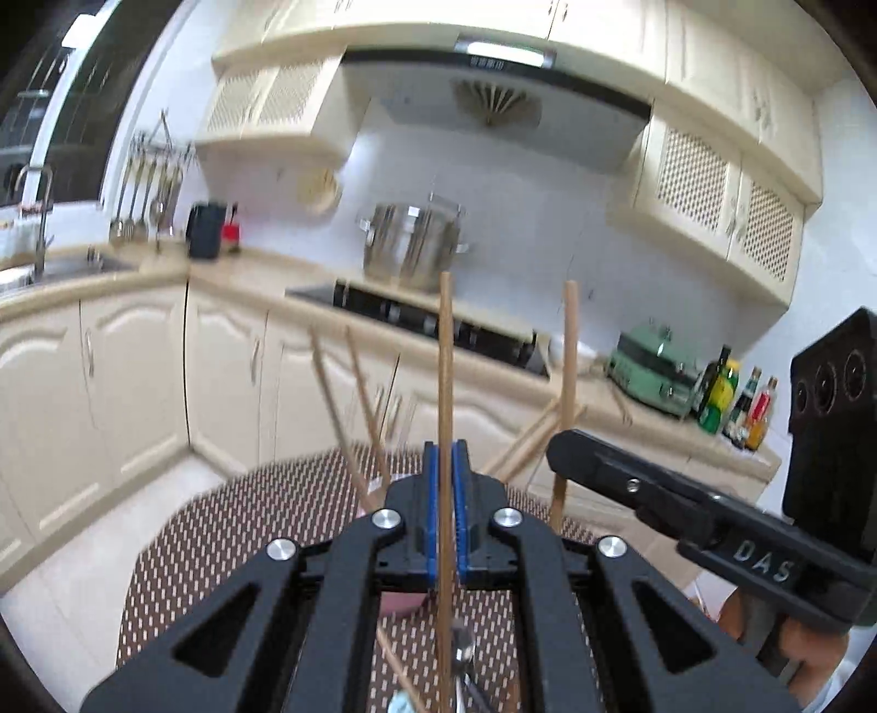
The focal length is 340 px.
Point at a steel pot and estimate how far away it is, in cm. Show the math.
Position in the image: (412, 243)
Edge pixels: (364, 249), (458, 239)
Size in the image = √((458 − 364)² + (249 − 239)²) = 95 px
Actual size ≈ 28.1 cm
Distance = focal length × actual size ÷ size in the image = 340 × 28.1 ÷ 95 = 100.6 cm
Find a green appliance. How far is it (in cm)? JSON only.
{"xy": [653, 369], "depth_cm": 79.5}
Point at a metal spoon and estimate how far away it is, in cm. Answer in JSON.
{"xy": [461, 639], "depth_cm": 22.6}
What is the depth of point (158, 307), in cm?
77.5
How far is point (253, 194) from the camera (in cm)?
132.8
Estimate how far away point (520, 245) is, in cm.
117.8
